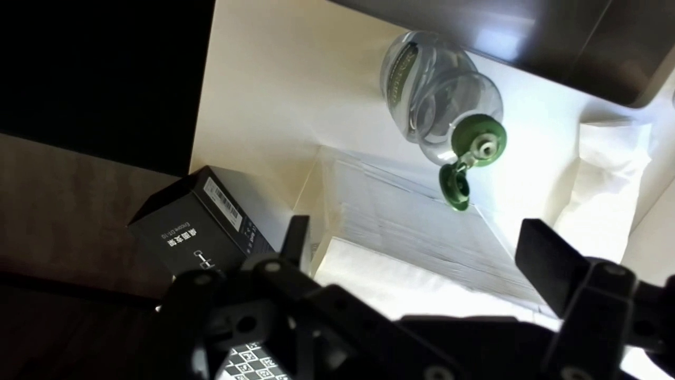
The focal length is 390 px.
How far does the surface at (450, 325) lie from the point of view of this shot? 0.094 m
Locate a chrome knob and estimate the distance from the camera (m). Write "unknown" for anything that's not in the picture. unknown
